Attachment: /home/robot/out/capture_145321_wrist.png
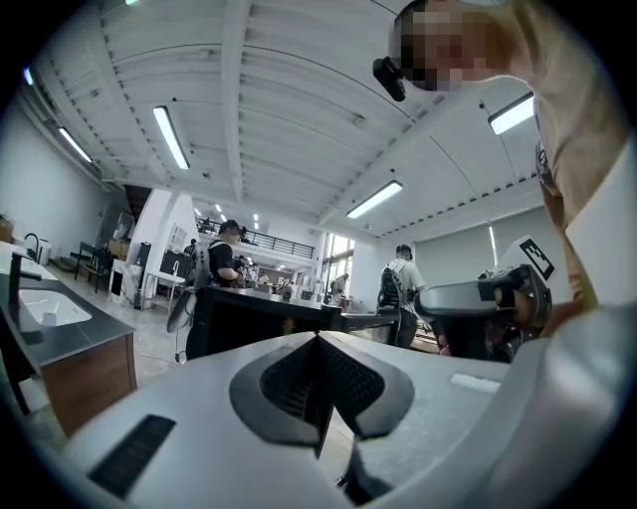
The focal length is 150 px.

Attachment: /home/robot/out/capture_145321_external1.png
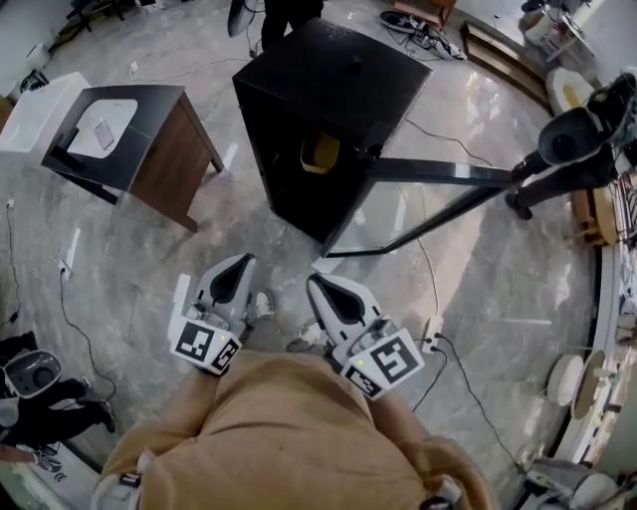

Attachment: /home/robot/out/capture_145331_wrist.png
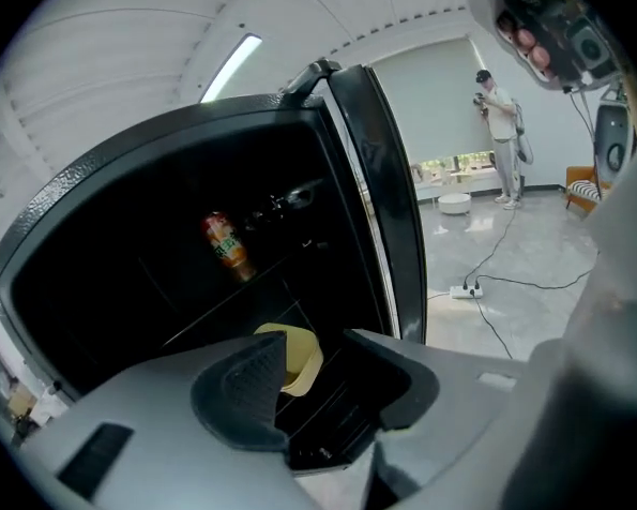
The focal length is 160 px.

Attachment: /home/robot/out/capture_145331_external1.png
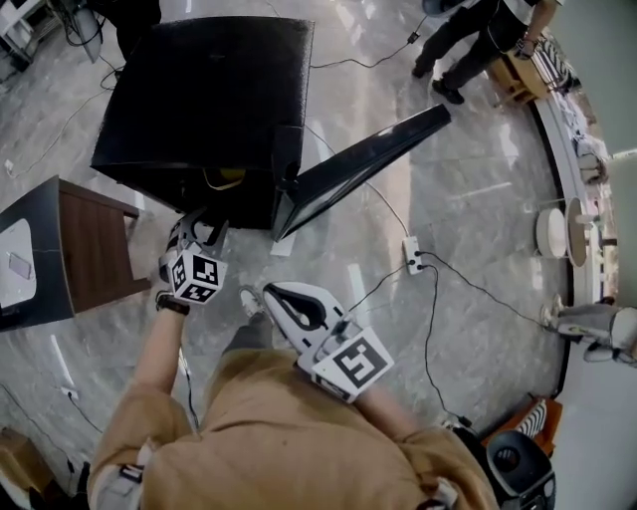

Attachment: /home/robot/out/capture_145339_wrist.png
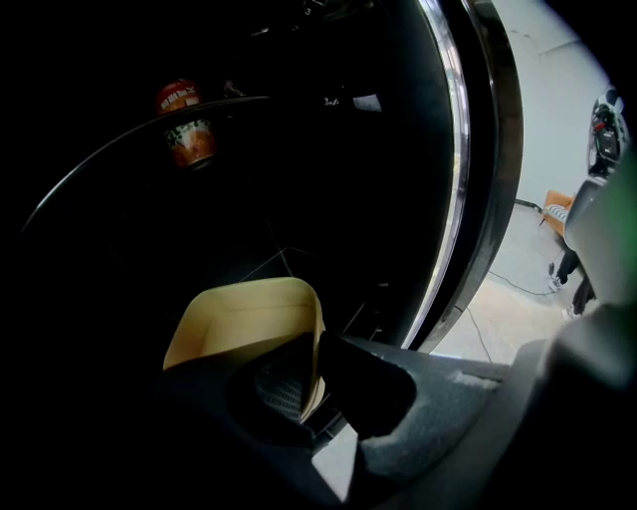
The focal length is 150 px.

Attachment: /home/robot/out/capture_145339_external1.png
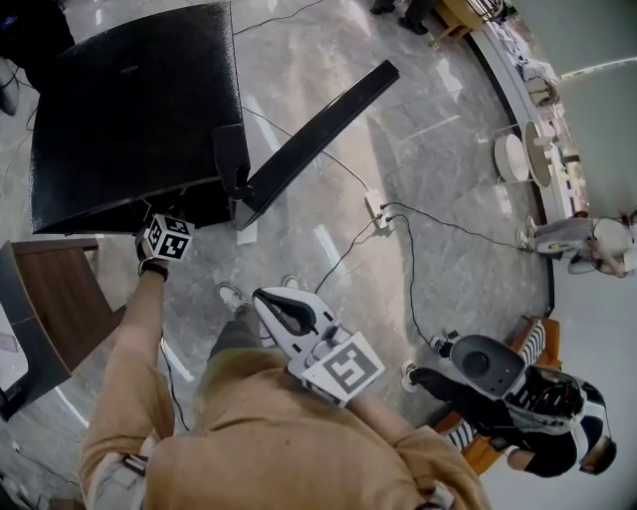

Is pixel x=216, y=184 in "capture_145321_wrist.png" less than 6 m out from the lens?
Yes.
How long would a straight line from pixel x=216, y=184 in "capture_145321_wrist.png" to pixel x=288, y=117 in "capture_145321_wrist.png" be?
2.30 m.
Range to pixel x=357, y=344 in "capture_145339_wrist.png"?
0.08 m.
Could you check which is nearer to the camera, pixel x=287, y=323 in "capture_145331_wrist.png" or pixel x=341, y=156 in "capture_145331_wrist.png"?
Pixel x=341, y=156 in "capture_145331_wrist.png".
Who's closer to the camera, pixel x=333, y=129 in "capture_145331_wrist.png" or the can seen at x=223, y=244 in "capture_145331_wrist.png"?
Pixel x=333, y=129 in "capture_145331_wrist.png".
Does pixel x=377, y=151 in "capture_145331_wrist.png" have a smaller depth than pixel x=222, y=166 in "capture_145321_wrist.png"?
Yes.
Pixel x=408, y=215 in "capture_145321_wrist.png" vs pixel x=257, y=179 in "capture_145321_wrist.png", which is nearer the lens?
Pixel x=257, y=179 in "capture_145321_wrist.png".
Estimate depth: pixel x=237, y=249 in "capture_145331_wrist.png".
0.29 m.
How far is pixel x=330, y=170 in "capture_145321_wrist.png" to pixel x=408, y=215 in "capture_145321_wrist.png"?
2.00 m.
